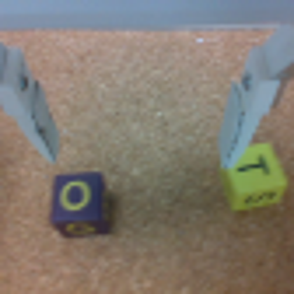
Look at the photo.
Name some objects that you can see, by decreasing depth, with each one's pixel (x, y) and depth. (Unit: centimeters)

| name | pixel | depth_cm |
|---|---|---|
| yellow letter block | [257, 180] | 25.1 |
| purple letter block | [78, 201] | 24.8 |

